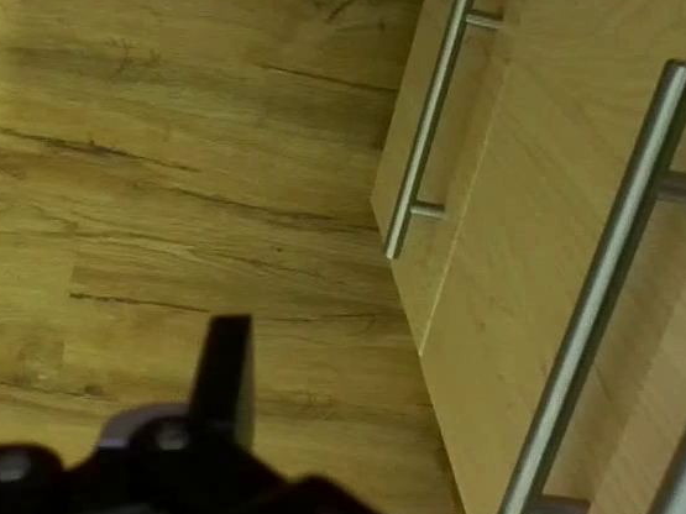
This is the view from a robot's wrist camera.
<question>Tell me the depth offset from the bottom handle at (434,108) to the spot at pixel (152,19). (Unit: mm)</question>
<answer>298mm, approximately.</answer>
<question>Along the viewing direction, how far away is the spot at pixel (572,161)? (Unit: mm)</question>
<answer>Approximately 397mm.</answer>
<question>Give an estimate of the distance between the bottom handle at (434,108) and the spot at pixel (94,314). (Unit: mm)</question>
<answer>I'd say 560mm.</answer>
<question>Give me the range from the camera to the spot at pixel (94,314). (Unit: mm)</question>
<answer>999mm or so.</answer>
<question>So how far is the spot at pixel (603,188) from the spot at pixel (268,252)? (Unit: mm)</question>
<answer>Around 648mm.</answer>
